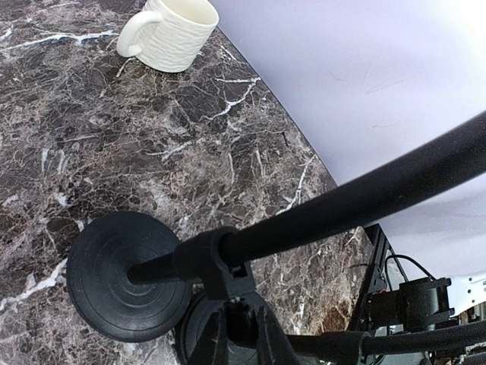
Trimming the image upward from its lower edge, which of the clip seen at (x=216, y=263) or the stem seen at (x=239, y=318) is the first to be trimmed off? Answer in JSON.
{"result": "the stem"}

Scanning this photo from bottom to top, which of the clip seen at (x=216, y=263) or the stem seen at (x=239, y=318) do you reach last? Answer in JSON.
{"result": "the clip"}

